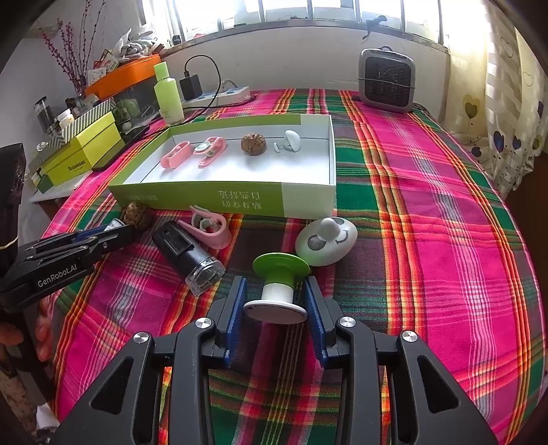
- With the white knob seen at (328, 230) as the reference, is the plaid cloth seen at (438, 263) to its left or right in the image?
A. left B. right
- B
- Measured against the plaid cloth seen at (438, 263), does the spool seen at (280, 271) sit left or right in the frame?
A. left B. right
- A
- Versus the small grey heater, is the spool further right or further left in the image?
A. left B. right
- A
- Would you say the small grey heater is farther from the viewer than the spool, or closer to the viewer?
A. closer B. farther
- B
